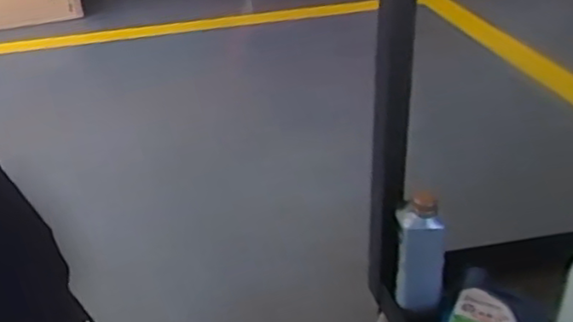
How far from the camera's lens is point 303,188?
2097mm

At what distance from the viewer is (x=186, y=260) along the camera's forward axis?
7.597 feet

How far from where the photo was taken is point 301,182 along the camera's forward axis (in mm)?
2128

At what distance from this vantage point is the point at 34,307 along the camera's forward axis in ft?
1.563

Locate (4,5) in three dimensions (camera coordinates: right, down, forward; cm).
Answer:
(-98.6, -54.4, 218.6)

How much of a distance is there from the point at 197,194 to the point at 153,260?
1.011 feet

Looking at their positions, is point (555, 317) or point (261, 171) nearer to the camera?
point (555, 317)

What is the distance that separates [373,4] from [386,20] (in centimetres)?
64.4

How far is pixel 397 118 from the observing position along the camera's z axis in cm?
88.0

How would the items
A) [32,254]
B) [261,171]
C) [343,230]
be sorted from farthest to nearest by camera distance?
[261,171]
[343,230]
[32,254]

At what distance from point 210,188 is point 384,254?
1.454 meters

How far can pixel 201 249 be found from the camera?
230.0cm

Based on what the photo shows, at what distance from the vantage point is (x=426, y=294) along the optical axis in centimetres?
98.2

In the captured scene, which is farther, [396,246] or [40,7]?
[40,7]

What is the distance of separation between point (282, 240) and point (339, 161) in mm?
329

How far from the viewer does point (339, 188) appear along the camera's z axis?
1.972 metres

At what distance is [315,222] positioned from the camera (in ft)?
6.684

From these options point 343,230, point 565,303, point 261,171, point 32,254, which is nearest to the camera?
point 32,254

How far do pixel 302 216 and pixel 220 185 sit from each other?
42.9cm

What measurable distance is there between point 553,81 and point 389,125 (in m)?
1.428

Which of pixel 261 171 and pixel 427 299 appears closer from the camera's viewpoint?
pixel 427 299

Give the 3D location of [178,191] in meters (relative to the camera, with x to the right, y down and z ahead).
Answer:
(-0.415, 0.117, 2.451)

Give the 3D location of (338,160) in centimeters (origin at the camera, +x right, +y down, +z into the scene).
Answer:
(15.0, -0.2, 197.4)
